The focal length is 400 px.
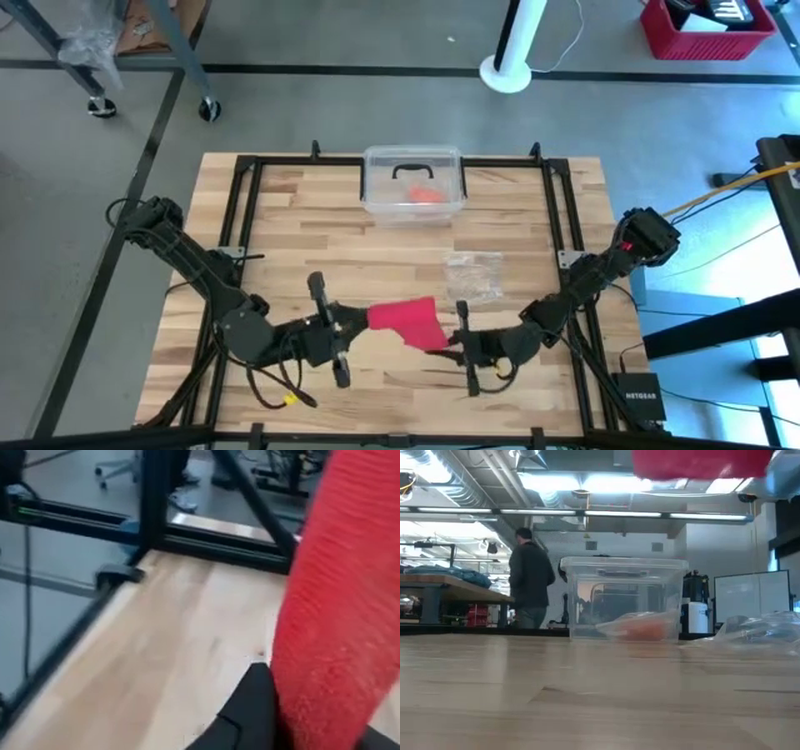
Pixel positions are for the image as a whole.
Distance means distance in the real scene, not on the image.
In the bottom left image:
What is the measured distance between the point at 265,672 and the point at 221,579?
0.46 metres

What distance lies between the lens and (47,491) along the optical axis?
2.77 meters

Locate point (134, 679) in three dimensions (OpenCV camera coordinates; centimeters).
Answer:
(-5.9, 7.2, 36.7)

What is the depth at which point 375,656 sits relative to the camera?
63 mm

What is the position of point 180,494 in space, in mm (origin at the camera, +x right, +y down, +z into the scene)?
(-140, -781, 3038)

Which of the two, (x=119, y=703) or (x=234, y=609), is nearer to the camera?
(x=119, y=703)

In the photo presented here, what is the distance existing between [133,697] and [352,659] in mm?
300

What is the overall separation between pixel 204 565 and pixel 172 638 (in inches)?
7.48

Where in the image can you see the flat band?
(314, 709)

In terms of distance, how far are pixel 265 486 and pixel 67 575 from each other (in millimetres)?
2091

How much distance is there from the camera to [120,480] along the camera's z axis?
3181mm

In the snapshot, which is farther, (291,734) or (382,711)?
(382,711)

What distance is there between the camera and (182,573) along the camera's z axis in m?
0.56

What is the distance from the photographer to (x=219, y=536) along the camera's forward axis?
64.8cm

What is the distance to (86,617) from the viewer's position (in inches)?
17.44

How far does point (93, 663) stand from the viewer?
1.247 feet

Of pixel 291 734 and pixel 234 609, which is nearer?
pixel 291 734

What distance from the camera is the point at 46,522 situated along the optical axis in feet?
2.11
